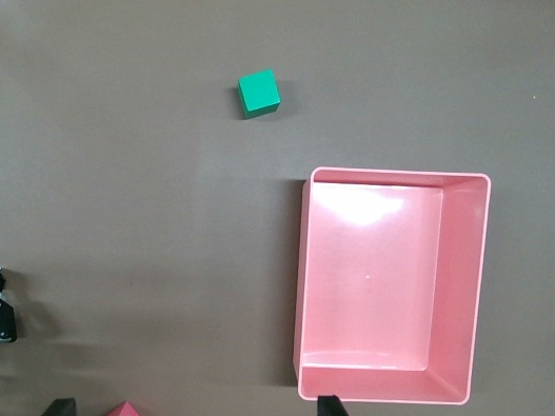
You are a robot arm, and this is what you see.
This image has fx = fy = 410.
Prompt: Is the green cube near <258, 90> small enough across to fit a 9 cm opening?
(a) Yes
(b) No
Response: (a)

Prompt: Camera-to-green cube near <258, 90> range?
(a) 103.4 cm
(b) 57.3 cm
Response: (b)

